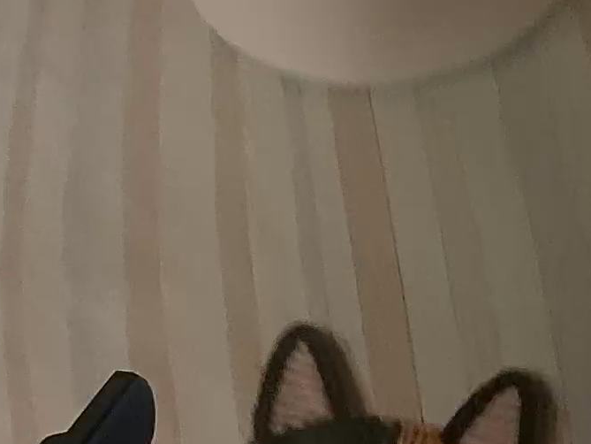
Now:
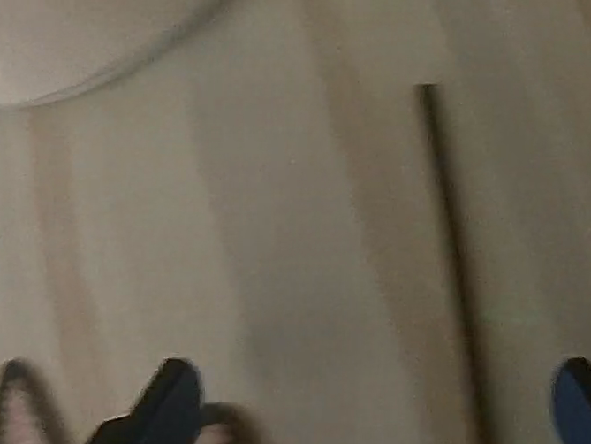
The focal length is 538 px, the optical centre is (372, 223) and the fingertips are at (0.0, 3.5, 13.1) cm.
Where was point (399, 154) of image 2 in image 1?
out of view
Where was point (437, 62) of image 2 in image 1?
out of view
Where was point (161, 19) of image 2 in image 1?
[482, 43]
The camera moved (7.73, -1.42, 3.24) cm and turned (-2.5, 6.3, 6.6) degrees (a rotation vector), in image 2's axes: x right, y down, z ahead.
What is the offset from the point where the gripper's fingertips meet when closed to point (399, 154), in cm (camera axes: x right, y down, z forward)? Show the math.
Match in image 1: out of view, so can't triangulate
Depth by eye ≈ 15.2 cm
Right of the camera = (x - centre x) * depth / focal length = (399 - 372) * 15.2 / 538 = 0.8 cm
Down from the camera = (y - centre y) * depth / focal length = (154 - 223) * 15.2 / 538 = -1.9 cm
Offset = (right, down, depth) - fingertips = (0.8, -1.9, 15.2) - (0.0, 3.5, 13.1) = (0.8, -5.4, 2.1) cm
Between the fingers? no
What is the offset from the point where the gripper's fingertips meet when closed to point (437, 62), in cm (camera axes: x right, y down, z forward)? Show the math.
Match in image 1: out of view, so can't triangulate
Depth by eye ≈ 15.6 cm
Right of the camera ≈ 2.0 cm
Down from the camera ≈ -4.9 cm
Offset = (right, down, depth) - fingertips = (2.0, -4.9, 15.6) - (0.0, 3.5, 13.1) = (2.0, -8.4, 2.5) cm
Between the fingers? no
